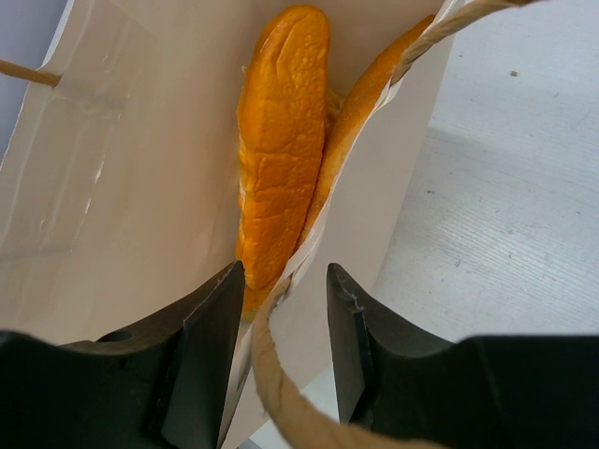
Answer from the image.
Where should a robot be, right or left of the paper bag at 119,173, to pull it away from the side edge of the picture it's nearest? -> right
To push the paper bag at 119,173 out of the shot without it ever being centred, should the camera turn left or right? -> right
